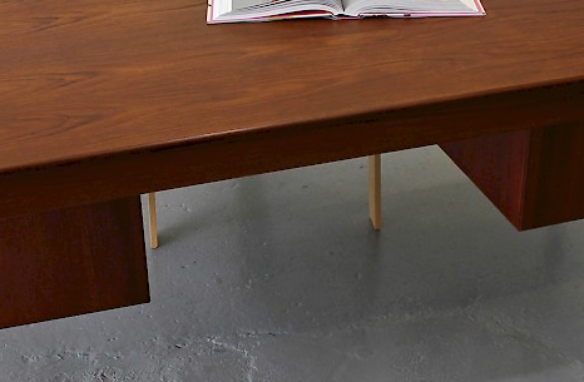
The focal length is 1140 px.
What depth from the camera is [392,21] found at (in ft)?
6.55

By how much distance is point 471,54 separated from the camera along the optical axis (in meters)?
1.87

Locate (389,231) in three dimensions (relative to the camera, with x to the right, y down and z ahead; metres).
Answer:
(0.23, 0.09, 2.69)

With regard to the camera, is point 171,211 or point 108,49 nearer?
point 108,49

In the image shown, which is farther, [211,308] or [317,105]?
[211,308]

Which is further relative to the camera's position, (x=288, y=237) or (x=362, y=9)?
(x=288, y=237)

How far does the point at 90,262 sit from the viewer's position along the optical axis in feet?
6.29

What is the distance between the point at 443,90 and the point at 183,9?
58 cm

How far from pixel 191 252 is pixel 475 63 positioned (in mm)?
1029

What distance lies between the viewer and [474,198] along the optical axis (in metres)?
2.81

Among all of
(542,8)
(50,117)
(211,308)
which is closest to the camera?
(50,117)

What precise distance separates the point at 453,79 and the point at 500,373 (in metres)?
0.70

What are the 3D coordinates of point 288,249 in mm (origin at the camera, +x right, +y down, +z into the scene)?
(-8, 137, 2641)

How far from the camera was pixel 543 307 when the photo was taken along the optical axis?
2.41 metres

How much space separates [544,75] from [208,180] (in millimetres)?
551

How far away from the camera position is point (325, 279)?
2.53 metres

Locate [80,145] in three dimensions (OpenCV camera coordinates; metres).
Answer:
(-0.31, -0.07, 1.64)

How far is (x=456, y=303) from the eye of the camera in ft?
7.98

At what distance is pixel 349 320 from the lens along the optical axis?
240cm

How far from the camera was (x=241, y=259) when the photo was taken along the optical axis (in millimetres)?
2615

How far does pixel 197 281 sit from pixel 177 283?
1.8 inches

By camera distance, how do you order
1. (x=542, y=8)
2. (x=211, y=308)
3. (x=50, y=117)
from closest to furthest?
(x=50, y=117) < (x=542, y=8) < (x=211, y=308)

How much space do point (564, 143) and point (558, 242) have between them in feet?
2.03
